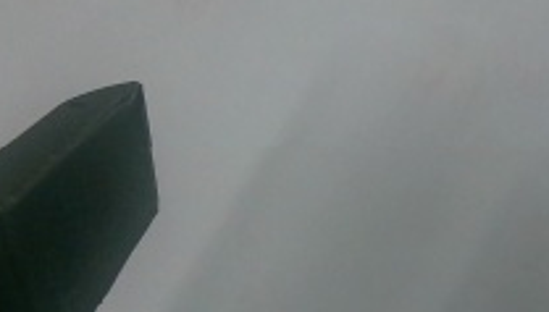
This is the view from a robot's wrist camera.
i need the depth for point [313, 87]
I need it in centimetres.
19.8 cm
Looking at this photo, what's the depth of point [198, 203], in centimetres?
20.3 cm
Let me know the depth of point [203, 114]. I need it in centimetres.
21.7 cm
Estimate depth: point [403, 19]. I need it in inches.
7.5 in
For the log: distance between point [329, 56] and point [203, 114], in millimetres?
52 mm
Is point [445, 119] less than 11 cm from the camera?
No
